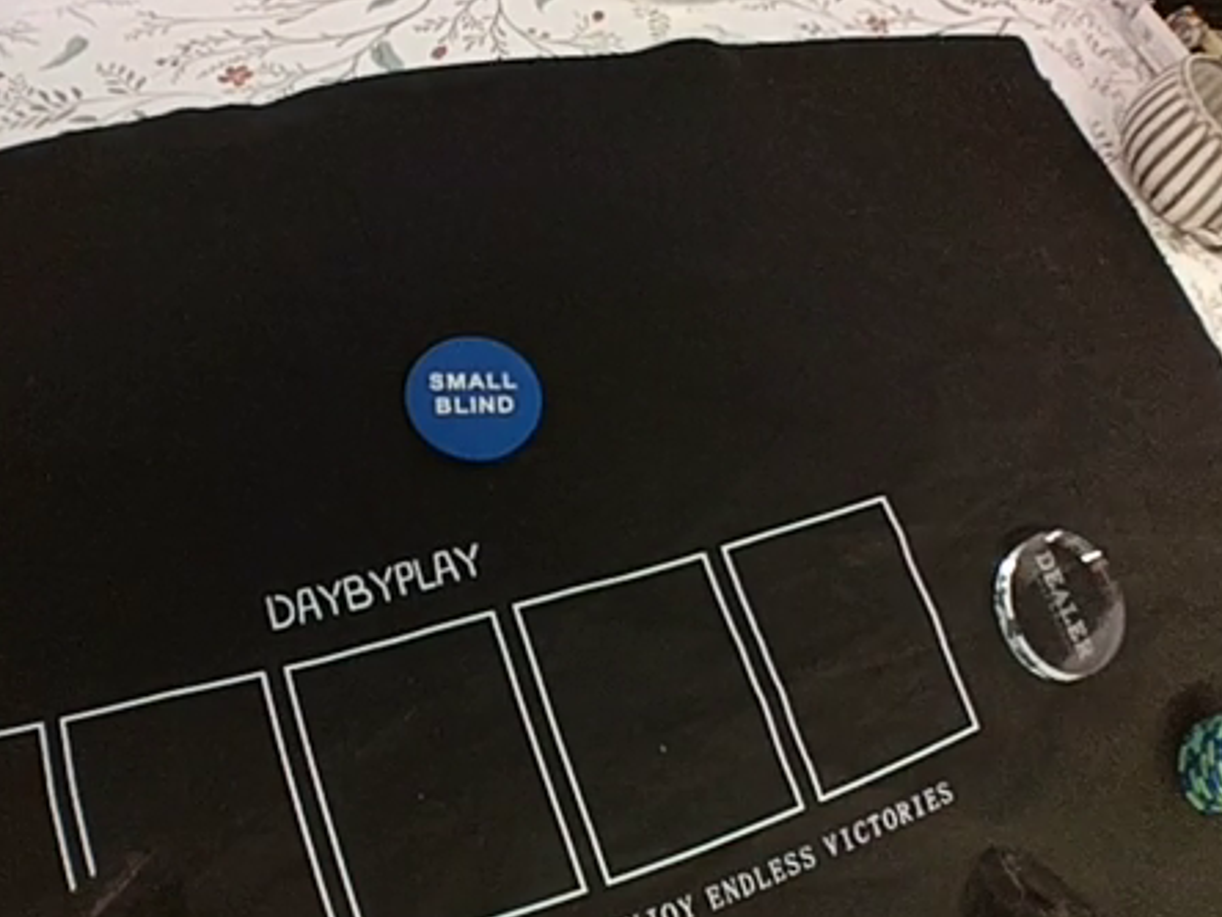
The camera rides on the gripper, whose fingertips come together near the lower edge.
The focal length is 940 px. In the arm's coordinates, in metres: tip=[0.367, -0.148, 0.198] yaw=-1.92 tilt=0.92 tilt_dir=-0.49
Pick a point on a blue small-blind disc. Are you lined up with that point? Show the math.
Blue small-blind disc: pixel (474, 397)
Where the gripper would land if it went straight down: (468, 888)
Error right in the picture ≈ -0.004 m
Error up in the picture ≈ 0.168 m
Picture right, in the arm's axes = (cos(yaw), sin(yaw)) = (cos(-1.92), sin(-1.92)) = (-0.342, -0.940)
Picture up, in the arm's axes = (-sin(yaw), cos(yaw)) = (0.940, -0.342)
Move = error right × picture right + error up × picture up = -0.004 × (-0.342, -0.940) + 0.168 × (0.940, -0.342) = (0.159, -0.054) m
Goal = tip + move = (0.367, -0.148) + (0.159, -0.054) = (0.526, -0.202) m
Distance to move = √(0.159² + (-0.054)²) = 0.168 m
Lined up (within 0.02 m)? 0.168 ≥ 0.02, so no
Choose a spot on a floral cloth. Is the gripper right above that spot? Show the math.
Floral cloth: pixel (254, 31)
Where the gripper would land if it went straight down: (468, 888)
Error right in the picture ≈ -0.121 m
Error up in the picture ≈ 0.359 m
Picture right, in the arm's axes = (cos(yaw), sin(yaw)) = (cos(-1.92), sin(-1.92)) = (-0.342, -0.940)
Picture up, in the arm's axes = (-sin(yaw), cos(yaw)) = (0.940, -0.342)
Move = error right × picture right + error up × picture up = -0.121 × (-0.342, -0.940) + 0.359 × (0.940, -0.342) = (0.379, -0.009) m
Goal = tip + move = (0.367, -0.148) + (0.379, -0.009) = (0.746, -0.157) m
Distance to move = √(0.379² + (-0.009)²) = 0.379 m
Lined up (within 0.02 m)? 0.379 ≥ 0.02, so no
